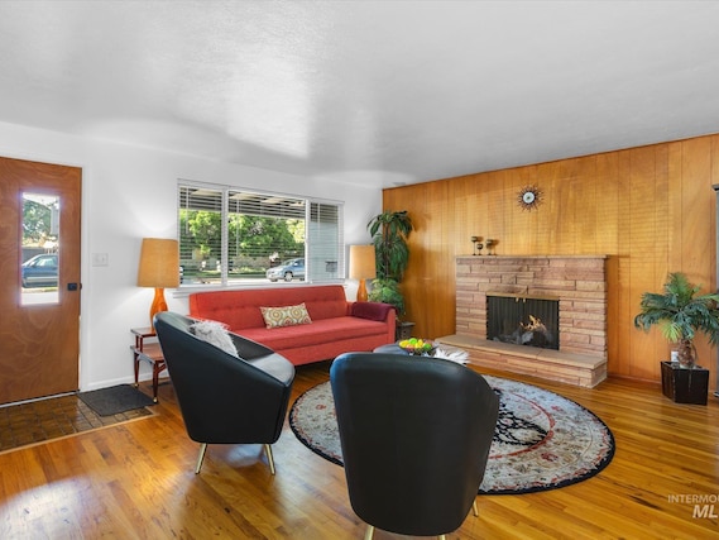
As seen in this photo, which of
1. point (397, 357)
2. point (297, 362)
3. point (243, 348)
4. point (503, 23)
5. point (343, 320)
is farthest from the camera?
point (343, 320)

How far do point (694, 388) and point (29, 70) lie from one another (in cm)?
545

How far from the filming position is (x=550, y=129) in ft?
11.9

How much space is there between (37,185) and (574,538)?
4.61 m

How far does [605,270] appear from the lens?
14.2 ft

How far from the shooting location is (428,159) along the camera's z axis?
4681 mm

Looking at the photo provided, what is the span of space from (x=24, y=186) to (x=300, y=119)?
2485 mm

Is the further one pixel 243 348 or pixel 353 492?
pixel 243 348

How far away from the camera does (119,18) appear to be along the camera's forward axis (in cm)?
193

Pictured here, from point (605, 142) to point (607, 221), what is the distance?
857 millimetres

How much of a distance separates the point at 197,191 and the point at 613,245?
4546mm

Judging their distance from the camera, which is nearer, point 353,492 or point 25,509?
point 353,492

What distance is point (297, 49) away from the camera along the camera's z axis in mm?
2225

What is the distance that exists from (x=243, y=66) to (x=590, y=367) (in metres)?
3.91

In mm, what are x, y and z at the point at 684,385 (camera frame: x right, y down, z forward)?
(2794, 990, 3567)

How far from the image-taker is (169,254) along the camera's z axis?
3972mm

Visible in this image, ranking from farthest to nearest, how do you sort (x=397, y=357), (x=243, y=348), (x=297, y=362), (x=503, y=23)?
(x=297, y=362)
(x=243, y=348)
(x=503, y=23)
(x=397, y=357)

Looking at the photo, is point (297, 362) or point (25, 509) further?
point (297, 362)

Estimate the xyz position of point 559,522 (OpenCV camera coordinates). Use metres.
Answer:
(0.94, 1.19, 1.94)

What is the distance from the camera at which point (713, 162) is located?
379 centimetres

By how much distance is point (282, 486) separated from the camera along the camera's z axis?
2.25 meters

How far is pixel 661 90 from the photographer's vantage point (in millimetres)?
2808

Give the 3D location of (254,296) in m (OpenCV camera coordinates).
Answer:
(-1.20, 0.30, 4.66)
